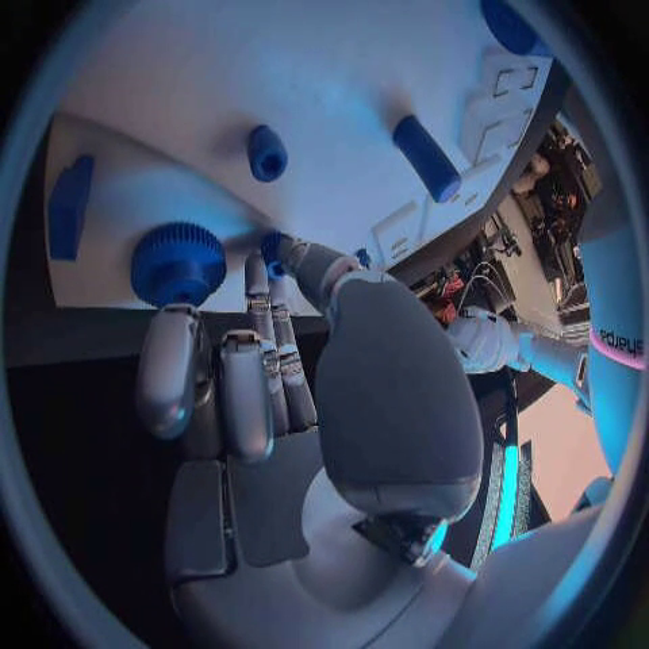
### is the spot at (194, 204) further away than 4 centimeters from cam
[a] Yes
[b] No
a

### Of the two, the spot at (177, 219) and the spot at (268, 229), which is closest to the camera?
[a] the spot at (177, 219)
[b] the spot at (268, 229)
a

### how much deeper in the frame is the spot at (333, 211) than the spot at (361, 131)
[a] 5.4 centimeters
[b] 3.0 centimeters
a

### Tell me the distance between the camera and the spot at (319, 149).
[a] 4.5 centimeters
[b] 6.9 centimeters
b

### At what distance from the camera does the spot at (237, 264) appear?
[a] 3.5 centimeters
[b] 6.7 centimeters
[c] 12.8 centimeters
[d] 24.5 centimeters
c

